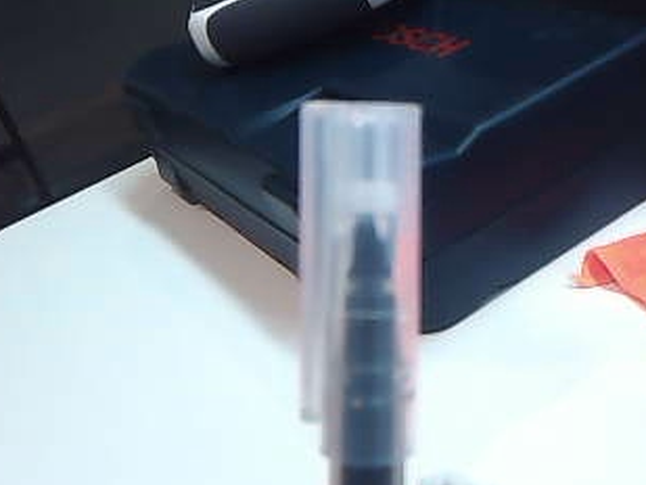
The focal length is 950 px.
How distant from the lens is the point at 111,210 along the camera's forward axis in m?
0.742

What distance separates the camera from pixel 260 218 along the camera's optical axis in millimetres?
548

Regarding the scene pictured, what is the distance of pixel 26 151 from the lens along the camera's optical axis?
2.628 m

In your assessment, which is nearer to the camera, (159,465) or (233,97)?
(159,465)

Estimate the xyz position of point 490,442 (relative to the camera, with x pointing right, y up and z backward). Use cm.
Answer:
(6.9, -8.3, -39.2)

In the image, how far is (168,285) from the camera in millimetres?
608

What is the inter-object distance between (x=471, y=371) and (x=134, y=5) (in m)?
2.514

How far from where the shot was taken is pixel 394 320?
96 mm

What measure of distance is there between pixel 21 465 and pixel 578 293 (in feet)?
0.936

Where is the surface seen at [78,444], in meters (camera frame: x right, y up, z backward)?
(-0.118, -0.099, -0.494)

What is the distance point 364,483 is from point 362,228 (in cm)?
2.6

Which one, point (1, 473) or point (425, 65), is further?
point (425, 65)

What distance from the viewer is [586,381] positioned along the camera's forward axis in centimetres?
40.2

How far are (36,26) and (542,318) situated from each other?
243.5 centimetres

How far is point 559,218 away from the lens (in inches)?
18.77

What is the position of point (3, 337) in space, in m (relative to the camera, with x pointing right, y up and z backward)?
(-0.194, -0.058, -0.620)

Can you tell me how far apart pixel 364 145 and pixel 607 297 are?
37.4 centimetres

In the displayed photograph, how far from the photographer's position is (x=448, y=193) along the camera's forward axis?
43.8cm

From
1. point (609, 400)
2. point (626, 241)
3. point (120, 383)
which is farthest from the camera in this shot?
point (120, 383)

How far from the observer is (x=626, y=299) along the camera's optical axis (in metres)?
0.437

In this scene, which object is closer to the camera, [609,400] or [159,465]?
[609,400]

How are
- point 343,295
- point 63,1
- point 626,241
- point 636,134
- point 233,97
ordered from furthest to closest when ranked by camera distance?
point 63,1, point 233,97, point 636,134, point 626,241, point 343,295

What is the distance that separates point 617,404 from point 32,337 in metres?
0.370
